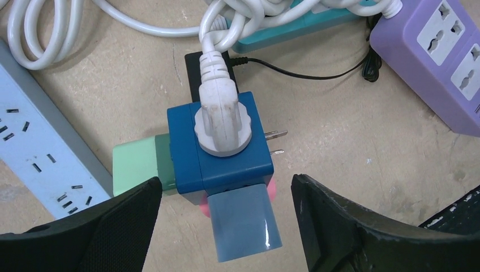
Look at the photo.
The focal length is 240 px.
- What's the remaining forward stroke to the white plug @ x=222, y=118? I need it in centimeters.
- 1.0 cm
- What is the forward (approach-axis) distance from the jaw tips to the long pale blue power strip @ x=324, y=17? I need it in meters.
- 0.115 m
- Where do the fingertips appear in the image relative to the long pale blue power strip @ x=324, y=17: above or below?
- below
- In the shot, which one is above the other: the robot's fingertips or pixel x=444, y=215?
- the robot's fingertips
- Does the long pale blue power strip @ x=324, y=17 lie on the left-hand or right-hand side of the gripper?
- right
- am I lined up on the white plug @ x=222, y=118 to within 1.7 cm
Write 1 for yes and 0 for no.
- 0
